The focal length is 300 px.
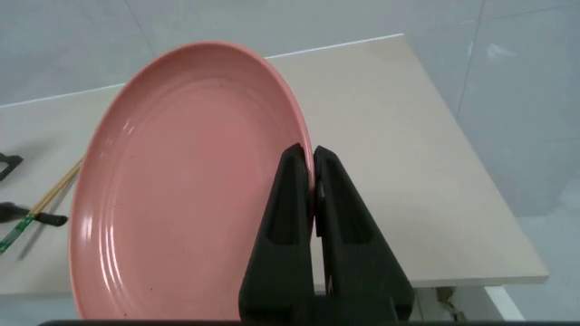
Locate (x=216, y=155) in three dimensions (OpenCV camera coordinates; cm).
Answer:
(-3.9, -0.4, 16.0)

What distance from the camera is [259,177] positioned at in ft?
0.47

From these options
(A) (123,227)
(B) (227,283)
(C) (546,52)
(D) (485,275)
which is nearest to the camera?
(B) (227,283)

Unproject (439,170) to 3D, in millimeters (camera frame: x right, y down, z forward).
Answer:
(198, 9, 385)

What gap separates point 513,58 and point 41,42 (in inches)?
47.10

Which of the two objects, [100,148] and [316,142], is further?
[316,142]

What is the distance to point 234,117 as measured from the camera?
15.7 cm

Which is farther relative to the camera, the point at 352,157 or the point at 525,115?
the point at 525,115

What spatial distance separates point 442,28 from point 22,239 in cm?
89.6

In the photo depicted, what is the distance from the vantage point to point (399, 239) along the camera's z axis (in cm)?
32.3

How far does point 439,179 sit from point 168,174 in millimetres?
331

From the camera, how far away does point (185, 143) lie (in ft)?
0.56

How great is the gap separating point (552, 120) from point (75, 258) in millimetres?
1087

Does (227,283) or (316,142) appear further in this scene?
(316,142)

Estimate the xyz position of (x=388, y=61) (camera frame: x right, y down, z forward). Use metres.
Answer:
(0.214, -0.219, 0.627)

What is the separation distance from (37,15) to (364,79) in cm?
80.8

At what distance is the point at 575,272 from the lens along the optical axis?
93.4 centimetres

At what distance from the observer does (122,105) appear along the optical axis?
0.17 meters

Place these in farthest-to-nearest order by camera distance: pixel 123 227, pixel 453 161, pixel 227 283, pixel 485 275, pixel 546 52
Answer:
pixel 546 52
pixel 453 161
pixel 485 275
pixel 123 227
pixel 227 283

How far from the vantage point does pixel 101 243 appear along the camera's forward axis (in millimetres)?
175

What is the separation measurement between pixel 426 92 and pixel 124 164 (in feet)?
1.66

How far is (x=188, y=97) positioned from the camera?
171mm

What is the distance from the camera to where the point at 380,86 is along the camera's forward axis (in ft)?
1.87
